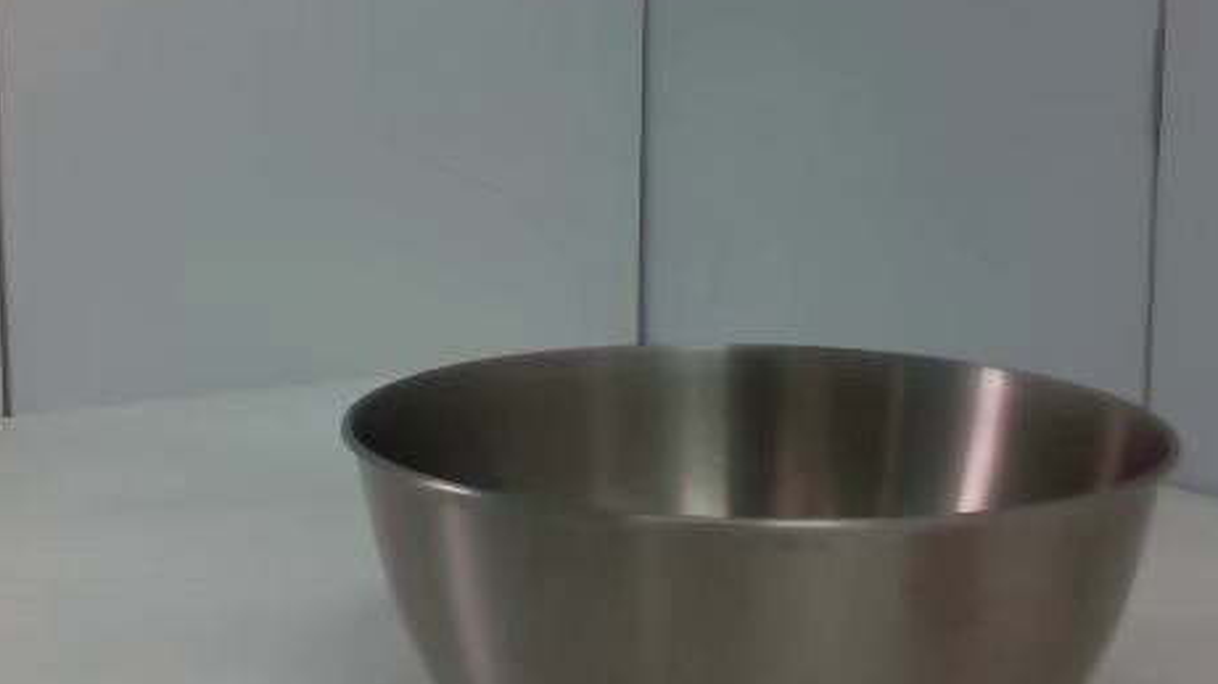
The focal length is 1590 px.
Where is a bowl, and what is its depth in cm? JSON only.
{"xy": [767, 590], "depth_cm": 34.6}
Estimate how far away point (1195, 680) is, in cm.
48.9
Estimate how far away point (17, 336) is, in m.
0.845
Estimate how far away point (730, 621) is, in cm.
35.0
